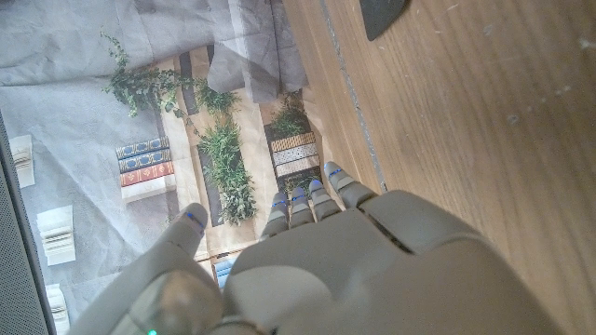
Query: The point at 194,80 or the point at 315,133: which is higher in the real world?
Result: point at 194,80
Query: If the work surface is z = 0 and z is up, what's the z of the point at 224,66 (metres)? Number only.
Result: 0.210
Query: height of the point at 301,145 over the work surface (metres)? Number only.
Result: 0.075
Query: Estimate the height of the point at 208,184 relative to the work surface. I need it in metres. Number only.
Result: 0.344
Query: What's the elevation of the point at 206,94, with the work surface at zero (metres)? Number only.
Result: 0.276
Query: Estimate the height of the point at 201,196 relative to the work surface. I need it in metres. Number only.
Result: 0.370
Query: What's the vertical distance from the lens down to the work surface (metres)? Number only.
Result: 0.124
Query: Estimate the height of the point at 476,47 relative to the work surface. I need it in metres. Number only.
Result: 0.000
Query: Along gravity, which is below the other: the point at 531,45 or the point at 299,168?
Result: point at 531,45
